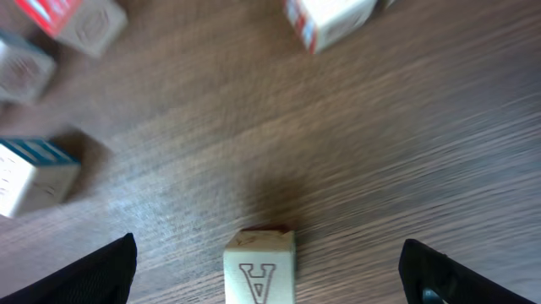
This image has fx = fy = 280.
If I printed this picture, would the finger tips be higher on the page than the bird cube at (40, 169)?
No

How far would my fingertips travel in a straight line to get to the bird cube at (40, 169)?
About 0.124 m

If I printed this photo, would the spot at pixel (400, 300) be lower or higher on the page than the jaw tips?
Lower

